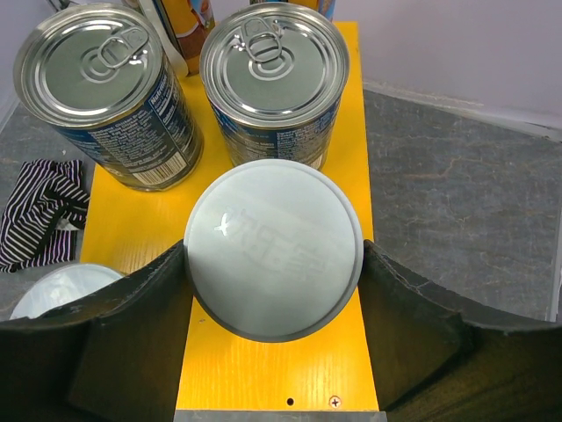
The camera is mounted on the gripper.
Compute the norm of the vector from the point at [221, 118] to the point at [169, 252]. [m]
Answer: In the real scene, the point at [221, 118] and the point at [169, 252] are separated by 0.106m, point to point.
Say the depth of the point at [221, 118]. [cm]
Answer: In this image, the depth of the point at [221, 118] is roughly 20.3cm.
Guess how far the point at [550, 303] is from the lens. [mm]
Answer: The estimated depth of the point at [550, 303] from the camera is 593mm.
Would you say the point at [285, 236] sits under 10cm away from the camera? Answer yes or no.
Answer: No.
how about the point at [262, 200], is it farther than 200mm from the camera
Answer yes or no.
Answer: No.
